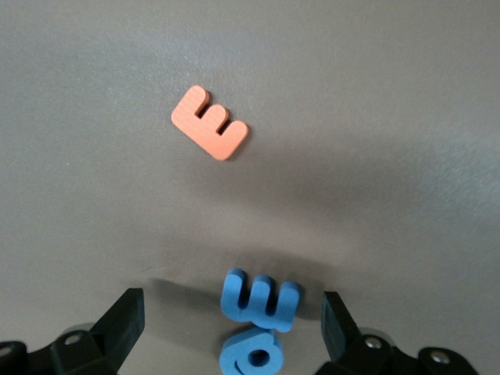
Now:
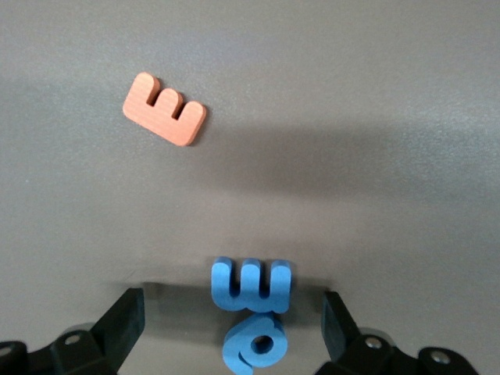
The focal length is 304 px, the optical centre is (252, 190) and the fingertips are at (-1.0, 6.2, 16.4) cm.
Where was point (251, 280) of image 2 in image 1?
[260, 297]
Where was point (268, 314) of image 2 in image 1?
[269, 330]
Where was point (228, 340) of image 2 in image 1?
[227, 347]
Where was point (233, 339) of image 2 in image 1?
[231, 347]
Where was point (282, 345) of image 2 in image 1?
[277, 362]
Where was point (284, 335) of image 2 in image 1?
[281, 351]
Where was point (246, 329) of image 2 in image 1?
[246, 340]
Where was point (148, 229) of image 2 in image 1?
[171, 230]
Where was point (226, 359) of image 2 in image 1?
[222, 365]
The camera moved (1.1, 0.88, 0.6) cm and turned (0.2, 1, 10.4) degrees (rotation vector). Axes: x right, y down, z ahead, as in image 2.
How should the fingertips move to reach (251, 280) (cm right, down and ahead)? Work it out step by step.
Match in image 1: (260, 297)
Lens distortion: small
Corrected for the turn = (260, 297) rotated by (-0.2, -1, -10.4) degrees = (274, 295)
Parallax in x = 274 - 251 = 23 px
Pixels from centre = 274 - 252 = 22 px
Depth = (focal length * move right - pixels from centre * move ahead) / parallax = (304 * 1.1 - 22 * 0.6) / 23 = (334.4 - 13.2) / 23 = 321.2 / 23 = 14.0 cm
Right of the camera = (x - centre x) * depth / focal length = (251 - 252) * 14.0 / 304 = 0.0 cm
Down from the camera = (y - centre y) * depth / focal length = (280 - 190) * 14.0 / 304 = 4.1 cm
Offset = (right, down, depth) - fingertips = (0.0, 4.1, 14.0) - (-1.0, 6.2, 16.4) = (1.0, -2.1, -2.4) cm
Would the fingertips close on that exact spot? no
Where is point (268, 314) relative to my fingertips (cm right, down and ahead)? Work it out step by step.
Match in image 1: (269, 330)
Lens distortion: small
Corrected for the turn = (269, 330) rotated by (-0.2, -1, -10.4) degrees = (289, 326)
Parallax in x = 289 - 268 = 21 px
Pixels from centre = 289 - 252 = 37 px
Depth = (focal length * move right - pixels from centre * move ahead) / parallax = (304 * 1.1 - 37 * 0.6) / 21 = (334.4 - 22.2) / 21 = 312.2 / 21 = 14.9 cm
Right of the camera = (x - centre x) * depth / focal length = (268 - 252) * 14.9 / 304 = 0.8 cm
Down from the camera = (y - centre y) * depth / focal length = (314 - 190) * 14.9 / 304 = 6.1 cm
Offset = (right, down, depth) - fingertips = (0.8, 6.1, 14.9) - (-1.0, 6.2, 16.4) = (1.8, -0.1, -1.5) cm
Would the fingertips close on that exact spot? yes
